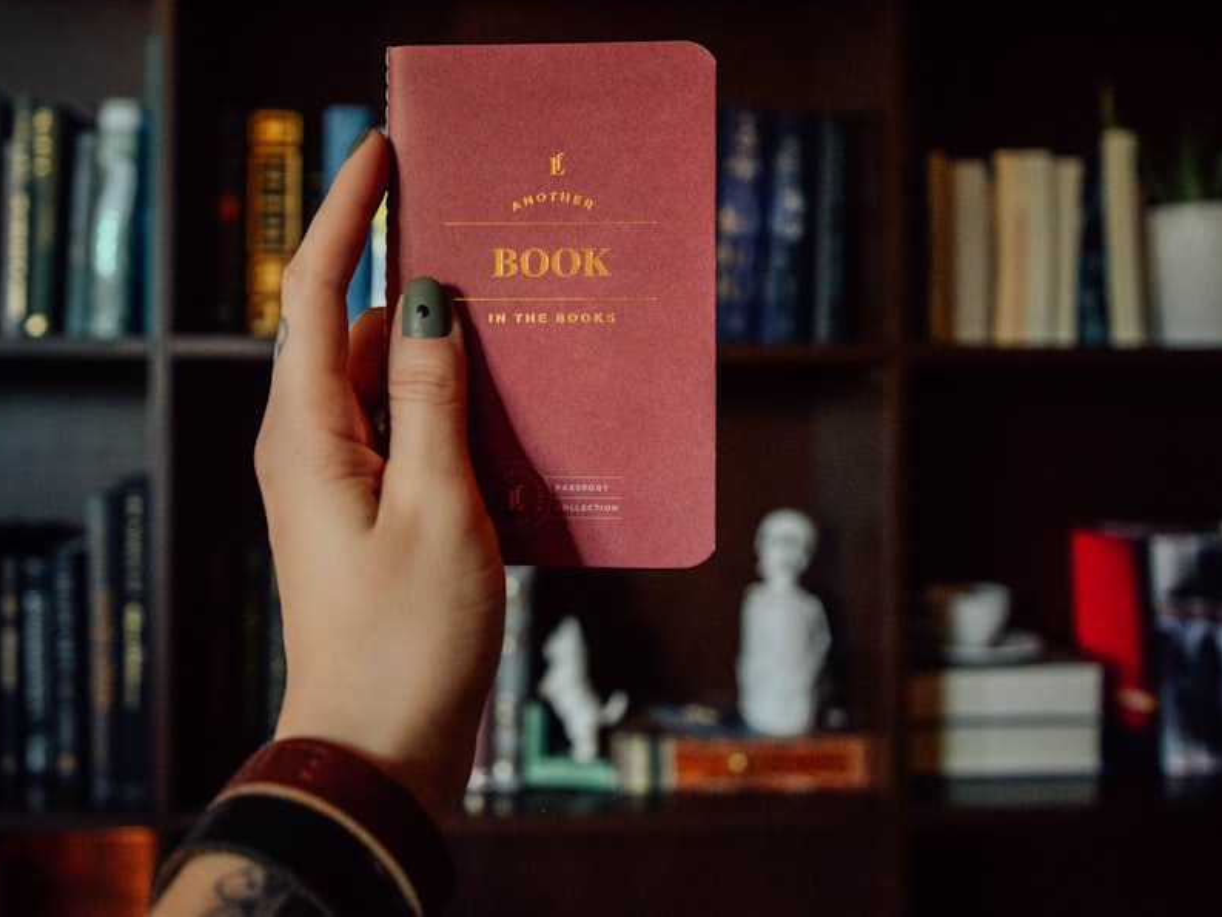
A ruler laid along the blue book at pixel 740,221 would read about 0.2 m.
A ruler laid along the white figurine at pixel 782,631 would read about 0.2 m.
